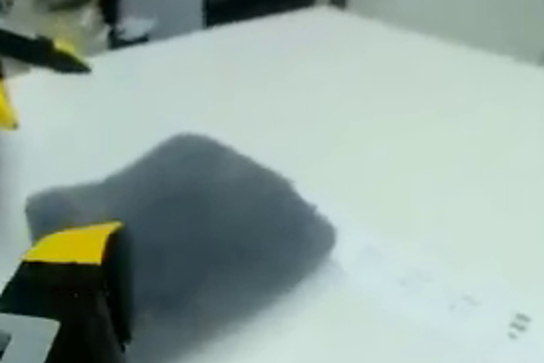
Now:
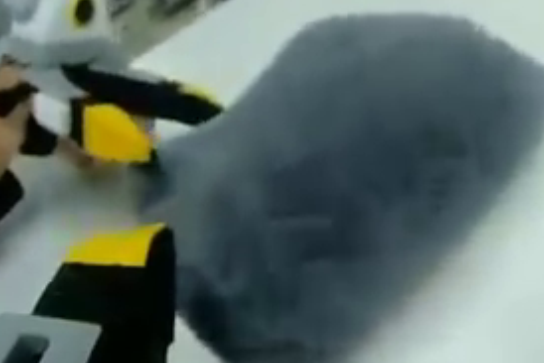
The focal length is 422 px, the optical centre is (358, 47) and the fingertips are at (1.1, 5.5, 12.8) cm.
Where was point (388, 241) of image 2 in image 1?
[186, 311]
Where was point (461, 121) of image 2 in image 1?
[260, 247]
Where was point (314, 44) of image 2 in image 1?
[180, 156]
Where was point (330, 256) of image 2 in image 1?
[153, 308]
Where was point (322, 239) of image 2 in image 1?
[157, 296]
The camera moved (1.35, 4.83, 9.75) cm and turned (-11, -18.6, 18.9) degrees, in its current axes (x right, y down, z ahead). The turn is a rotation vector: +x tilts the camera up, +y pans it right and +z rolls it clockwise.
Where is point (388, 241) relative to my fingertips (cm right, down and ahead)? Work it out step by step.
Match in image 1: (186, 311)
Lens distortion: too large to triangulate
Estimated depth ≈ 13.9 cm
Right of the camera ≈ 1.1 cm
Down from the camera ≈ 6.9 cm
From the fingertips = (right, down, depth) - fingertips = (1.1, 6.9, 13.9) - (1.1, 5.5, 12.8) = (0.0, 1.4, 1.1) cm
Between the fingers? maybe
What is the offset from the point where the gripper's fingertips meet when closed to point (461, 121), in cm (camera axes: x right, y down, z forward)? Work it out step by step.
Match in image 1: (260, 247)
Lens distortion: too large to triangulate
Estimated depth ≈ 16.4 cm
Right of the camera ≈ 4.1 cm
Down from the camera ≈ 3.0 cm
From the fingertips = (right, down, depth) - fingertips = (4.1, 3.0, 16.4) - (1.1, 5.5, 12.8) = (3.0, -2.5, 3.6) cm
Between the fingers? no
